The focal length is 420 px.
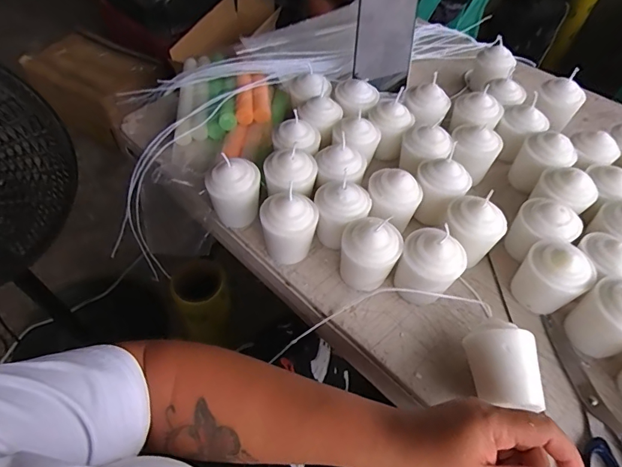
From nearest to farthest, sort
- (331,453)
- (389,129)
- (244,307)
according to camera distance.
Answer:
(331,453), (389,129), (244,307)

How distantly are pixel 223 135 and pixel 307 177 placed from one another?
0.558ft

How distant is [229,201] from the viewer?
428 mm

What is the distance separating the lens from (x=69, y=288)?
1.248 m

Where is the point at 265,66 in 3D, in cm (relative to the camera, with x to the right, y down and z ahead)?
(-6.6, -23.8, 58.7)

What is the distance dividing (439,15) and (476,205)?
1.101 m

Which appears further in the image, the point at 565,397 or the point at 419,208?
the point at 419,208

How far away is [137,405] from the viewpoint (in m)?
0.291

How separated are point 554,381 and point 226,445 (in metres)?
0.296

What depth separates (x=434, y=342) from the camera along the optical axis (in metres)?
0.404

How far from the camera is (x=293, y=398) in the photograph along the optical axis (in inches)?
12.61

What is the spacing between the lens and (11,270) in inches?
27.65

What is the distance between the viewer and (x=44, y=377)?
261 millimetres

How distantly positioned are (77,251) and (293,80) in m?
1.080

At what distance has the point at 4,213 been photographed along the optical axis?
1.938ft

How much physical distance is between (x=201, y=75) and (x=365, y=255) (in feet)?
1.274

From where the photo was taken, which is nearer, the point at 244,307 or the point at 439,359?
the point at 439,359

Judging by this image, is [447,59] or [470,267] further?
[447,59]

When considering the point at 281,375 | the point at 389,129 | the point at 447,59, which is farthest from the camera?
the point at 447,59

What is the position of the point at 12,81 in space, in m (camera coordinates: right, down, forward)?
(-0.412, -0.211, 0.550)

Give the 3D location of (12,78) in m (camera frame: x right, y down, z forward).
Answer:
(-0.409, -0.213, 0.545)

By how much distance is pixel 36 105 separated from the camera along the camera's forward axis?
1.938ft

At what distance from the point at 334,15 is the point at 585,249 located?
1.657ft
